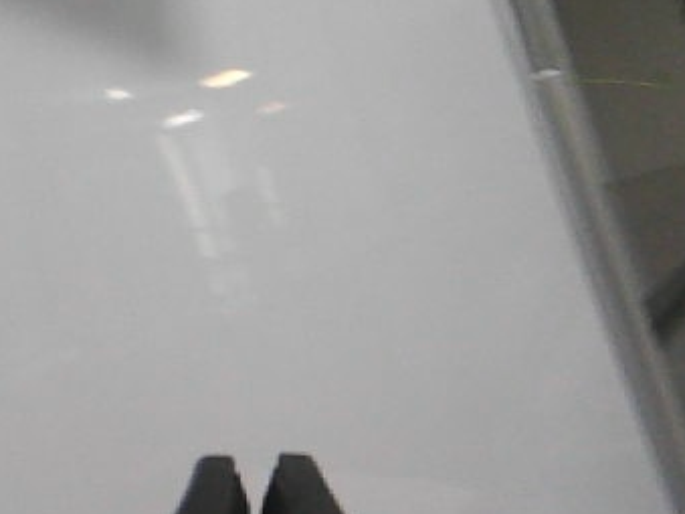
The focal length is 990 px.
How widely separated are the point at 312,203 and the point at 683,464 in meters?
0.407

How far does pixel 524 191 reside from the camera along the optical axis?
0.631 m

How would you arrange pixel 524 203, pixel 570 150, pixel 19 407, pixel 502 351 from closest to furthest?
pixel 19 407 < pixel 502 351 < pixel 524 203 < pixel 570 150

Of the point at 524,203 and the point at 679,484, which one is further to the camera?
the point at 679,484

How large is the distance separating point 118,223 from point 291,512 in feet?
0.792

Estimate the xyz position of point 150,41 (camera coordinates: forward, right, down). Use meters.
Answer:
(0.360, -0.070, -0.079)

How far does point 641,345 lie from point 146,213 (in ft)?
1.508

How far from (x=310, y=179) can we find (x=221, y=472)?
329 mm

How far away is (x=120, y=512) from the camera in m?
0.304

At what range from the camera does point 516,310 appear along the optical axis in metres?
0.577

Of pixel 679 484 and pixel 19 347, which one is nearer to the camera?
pixel 19 347

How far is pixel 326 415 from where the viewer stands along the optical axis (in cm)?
40.4

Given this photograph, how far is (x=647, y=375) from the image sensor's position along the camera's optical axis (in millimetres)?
704

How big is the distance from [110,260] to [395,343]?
0.177 metres

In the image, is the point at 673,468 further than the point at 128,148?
Yes

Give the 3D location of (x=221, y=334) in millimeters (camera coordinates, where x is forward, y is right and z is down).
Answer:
(358, -44, 28)

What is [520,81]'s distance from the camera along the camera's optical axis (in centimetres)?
68.3

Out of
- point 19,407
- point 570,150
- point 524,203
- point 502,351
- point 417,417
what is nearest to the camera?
point 19,407

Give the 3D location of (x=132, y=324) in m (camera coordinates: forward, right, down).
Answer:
(0.323, -0.069, 0.022)

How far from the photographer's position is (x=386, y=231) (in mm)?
478

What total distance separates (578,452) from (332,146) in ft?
0.867

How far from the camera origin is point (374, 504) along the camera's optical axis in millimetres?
420

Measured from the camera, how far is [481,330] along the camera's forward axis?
1.761 feet
